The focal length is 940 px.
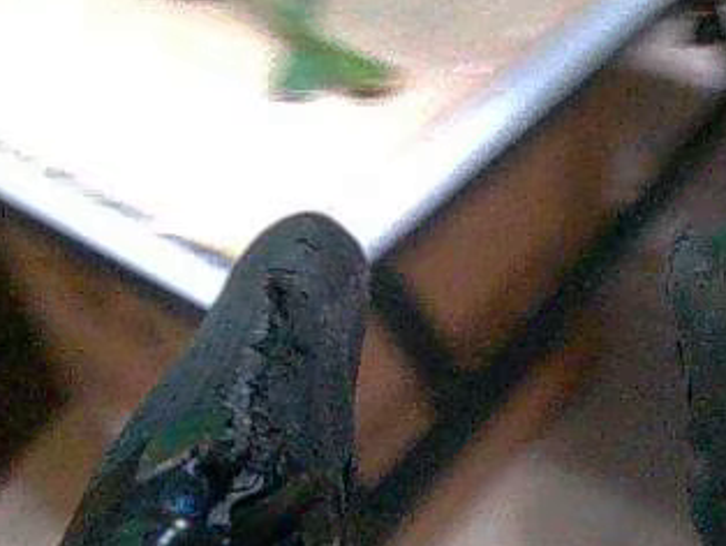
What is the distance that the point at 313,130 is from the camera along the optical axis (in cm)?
32.6

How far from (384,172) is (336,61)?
0.080 metres

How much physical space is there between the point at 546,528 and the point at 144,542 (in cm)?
91.8

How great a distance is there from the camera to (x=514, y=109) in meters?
0.321

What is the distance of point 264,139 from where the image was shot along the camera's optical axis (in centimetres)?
32.4

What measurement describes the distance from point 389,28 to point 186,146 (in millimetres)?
104

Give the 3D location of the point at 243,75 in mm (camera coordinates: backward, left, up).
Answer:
(-362, 46, 77)

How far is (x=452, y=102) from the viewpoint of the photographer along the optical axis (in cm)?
32.8

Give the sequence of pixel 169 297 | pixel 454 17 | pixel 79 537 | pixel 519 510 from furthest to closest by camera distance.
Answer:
pixel 519 510, pixel 454 17, pixel 169 297, pixel 79 537

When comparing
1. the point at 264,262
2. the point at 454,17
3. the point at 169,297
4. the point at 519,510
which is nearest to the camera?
the point at 264,262

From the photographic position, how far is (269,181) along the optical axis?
0.304m

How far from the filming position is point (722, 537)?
8.3 centimetres

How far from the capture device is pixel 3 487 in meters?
1.079

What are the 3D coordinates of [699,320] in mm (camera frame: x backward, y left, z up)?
(-87, -32, -5)

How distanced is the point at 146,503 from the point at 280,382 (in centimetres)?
1.3

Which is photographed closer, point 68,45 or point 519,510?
point 68,45

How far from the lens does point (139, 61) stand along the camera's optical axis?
1.246 ft

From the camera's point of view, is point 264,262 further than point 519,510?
No

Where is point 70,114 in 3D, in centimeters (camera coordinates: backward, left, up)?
(-35.3, 10.8, 5.9)

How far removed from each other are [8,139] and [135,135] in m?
0.046

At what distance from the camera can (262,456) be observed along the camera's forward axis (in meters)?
0.065

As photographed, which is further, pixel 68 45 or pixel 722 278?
pixel 68 45

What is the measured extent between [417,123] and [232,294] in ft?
0.808
